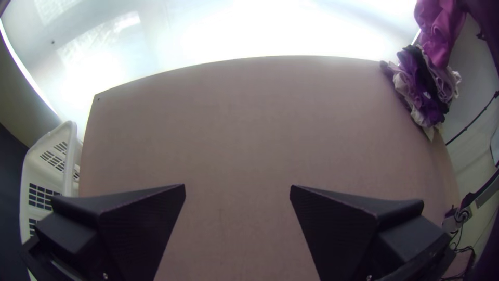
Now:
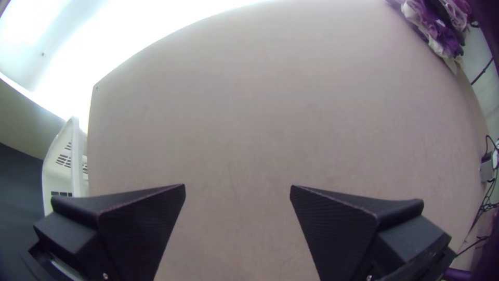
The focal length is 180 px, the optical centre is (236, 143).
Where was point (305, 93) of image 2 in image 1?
[290, 155]
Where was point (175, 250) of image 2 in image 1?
[162, 267]
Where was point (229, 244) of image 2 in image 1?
[210, 268]
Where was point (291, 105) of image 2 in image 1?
[277, 163]
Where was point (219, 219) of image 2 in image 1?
[205, 247]
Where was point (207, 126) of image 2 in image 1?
[204, 168]
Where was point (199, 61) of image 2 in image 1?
[205, 104]
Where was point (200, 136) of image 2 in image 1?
[197, 176]
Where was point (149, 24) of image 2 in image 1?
[162, 45]
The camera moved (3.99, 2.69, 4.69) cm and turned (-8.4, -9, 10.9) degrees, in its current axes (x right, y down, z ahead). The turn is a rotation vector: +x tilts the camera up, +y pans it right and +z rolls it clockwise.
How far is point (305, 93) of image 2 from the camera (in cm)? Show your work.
In image 1: (290, 155)
Lens distortion: too large to triangulate
Depth ~ 24.2 cm
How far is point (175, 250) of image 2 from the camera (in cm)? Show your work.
In image 1: (162, 267)
Lens distortion: too large to triangulate
Depth ~ 20.9 cm
